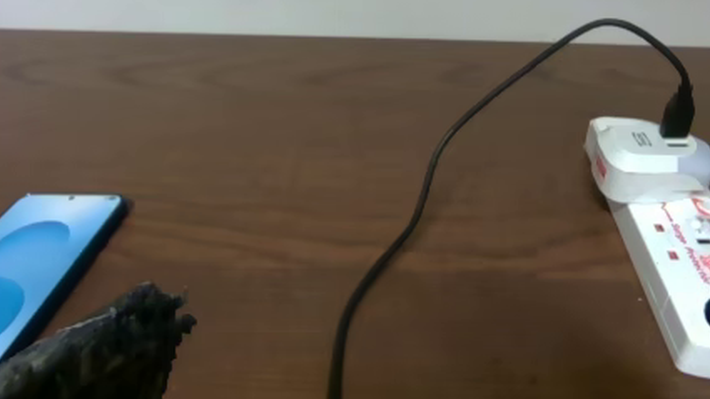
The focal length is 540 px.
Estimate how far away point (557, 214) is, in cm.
36.6
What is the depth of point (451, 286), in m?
0.312
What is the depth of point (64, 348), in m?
0.072
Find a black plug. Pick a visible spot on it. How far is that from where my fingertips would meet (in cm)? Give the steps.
Where the fingertips would meet: at (423, 321), depth ≈ 9.5 cm
Black plug: at (680, 109), depth ≈ 33.6 cm
Ahead = object depth - fingertip depth = 33.6 - 9.5 = 24.1 cm
Right of the fingertips ≈ 16.0 cm
Down from the fingertips ≈ -4.3 cm
Total distance = √(ahead² + right² + down²) = √(24.1² + 16.0² + (-4.3)²) = 29.2 cm
